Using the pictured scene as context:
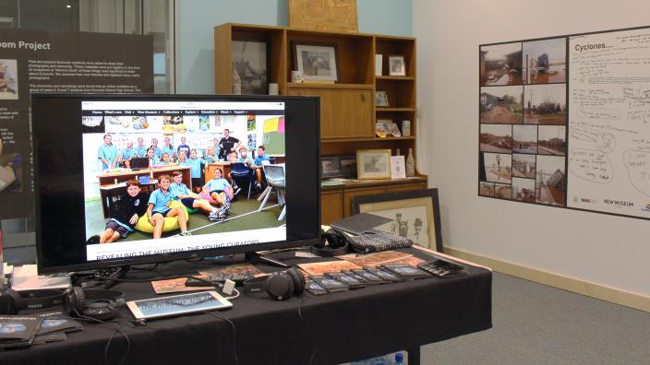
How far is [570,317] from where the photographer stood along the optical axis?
14.0 ft

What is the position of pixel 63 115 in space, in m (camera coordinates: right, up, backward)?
(-0.77, 0.20, -1.95)

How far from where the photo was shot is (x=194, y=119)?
2.12m

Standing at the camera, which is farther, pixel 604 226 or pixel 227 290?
pixel 604 226

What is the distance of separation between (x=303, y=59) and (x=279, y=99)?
10.4 feet

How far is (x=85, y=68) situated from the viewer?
2988mm

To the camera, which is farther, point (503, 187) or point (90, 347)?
point (503, 187)

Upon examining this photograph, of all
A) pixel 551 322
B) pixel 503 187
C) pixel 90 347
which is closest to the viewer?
pixel 90 347

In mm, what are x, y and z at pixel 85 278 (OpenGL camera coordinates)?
(-757, -305, -2104)

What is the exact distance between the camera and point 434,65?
5.93 metres

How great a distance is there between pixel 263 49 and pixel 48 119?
11.2 feet

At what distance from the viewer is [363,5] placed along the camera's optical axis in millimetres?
5898

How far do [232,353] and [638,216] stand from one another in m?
3.51

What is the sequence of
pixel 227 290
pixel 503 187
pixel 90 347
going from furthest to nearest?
pixel 503 187 > pixel 227 290 > pixel 90 347

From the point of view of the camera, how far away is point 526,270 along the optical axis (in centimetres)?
519

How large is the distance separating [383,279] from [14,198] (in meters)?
1.69

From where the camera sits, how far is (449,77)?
579 cm

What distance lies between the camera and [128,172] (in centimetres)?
202

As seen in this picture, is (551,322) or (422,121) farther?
(422,121)

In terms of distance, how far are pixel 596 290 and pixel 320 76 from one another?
8.72ft

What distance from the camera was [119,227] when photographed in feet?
6.64

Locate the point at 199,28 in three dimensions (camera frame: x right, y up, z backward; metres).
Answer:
(-0.95, 1.17, -5.05)

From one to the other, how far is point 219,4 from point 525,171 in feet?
8.89
